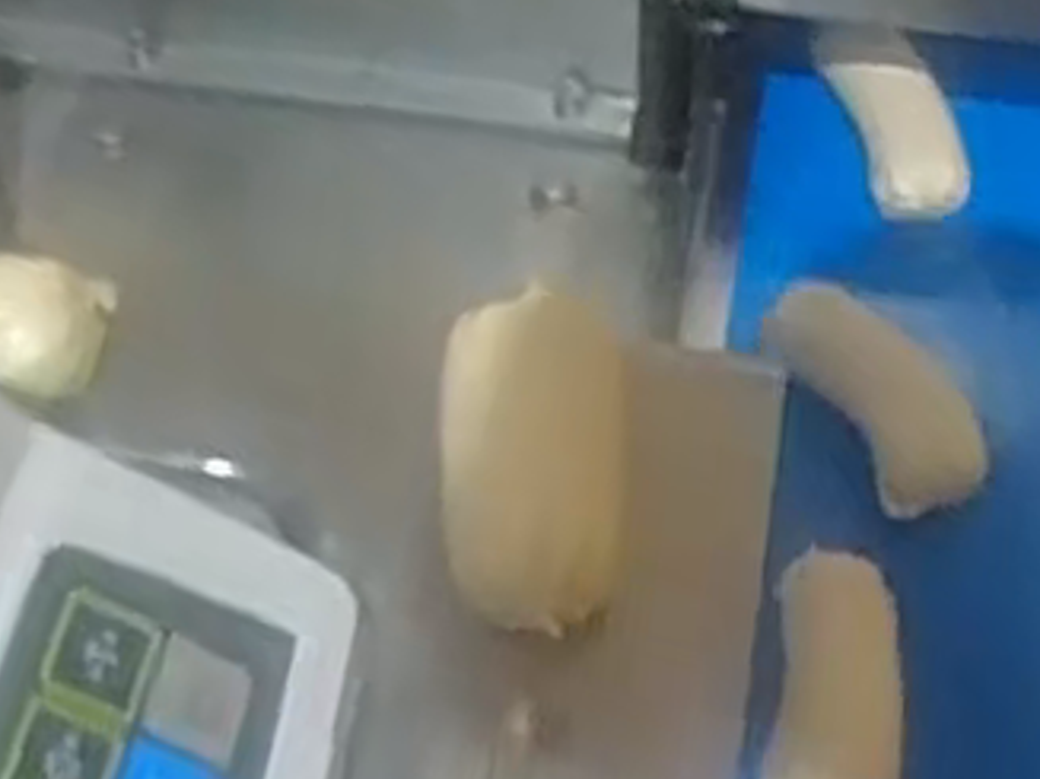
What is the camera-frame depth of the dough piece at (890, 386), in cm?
69.8
